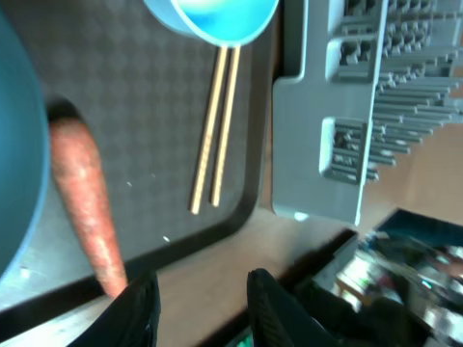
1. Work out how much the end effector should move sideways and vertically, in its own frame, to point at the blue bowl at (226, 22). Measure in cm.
Right: 1.6 cm, then up: 7.1 cm
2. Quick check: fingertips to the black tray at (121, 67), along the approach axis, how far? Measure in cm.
14.8 cm
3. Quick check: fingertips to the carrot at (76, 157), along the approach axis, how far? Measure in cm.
9.4 cm
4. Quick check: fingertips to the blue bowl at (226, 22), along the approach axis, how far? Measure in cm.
18.2 cm
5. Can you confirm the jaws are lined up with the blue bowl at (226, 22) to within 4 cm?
No
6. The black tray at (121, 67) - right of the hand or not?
No
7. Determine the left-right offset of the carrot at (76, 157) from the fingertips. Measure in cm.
Left: 7.2 cm
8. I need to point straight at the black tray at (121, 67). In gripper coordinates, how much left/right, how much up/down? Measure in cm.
Left: 5.5 cm, then up: 4.4 cm
